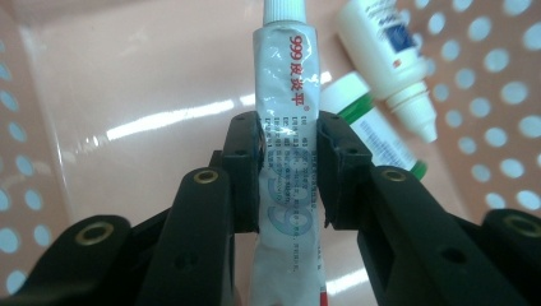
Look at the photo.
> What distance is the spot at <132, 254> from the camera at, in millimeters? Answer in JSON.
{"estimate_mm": 63}
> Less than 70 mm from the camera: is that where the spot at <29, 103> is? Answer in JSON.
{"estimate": false}
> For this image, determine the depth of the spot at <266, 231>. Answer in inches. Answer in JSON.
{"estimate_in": 3.9}
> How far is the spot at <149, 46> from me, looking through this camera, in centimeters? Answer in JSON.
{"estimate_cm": 15.3}
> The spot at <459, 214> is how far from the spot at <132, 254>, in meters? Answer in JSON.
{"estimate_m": 0.164}
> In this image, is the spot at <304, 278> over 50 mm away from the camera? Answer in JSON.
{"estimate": true}
